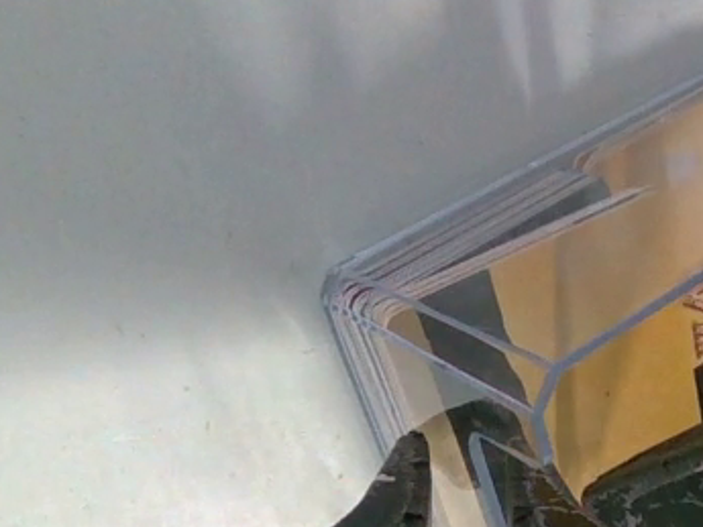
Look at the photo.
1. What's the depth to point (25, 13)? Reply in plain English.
Roughly 0.128 metres.
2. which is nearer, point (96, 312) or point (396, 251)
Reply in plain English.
Point (96, 312).
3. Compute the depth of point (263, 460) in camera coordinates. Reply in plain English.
Estimated at 0.159 metres.
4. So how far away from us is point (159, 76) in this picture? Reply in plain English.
It's roughly 0.137 metres from the lens.
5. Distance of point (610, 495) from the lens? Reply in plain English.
0.145 metres, roughly.
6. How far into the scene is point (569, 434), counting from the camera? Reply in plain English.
I'd estimate 0.161 metres.
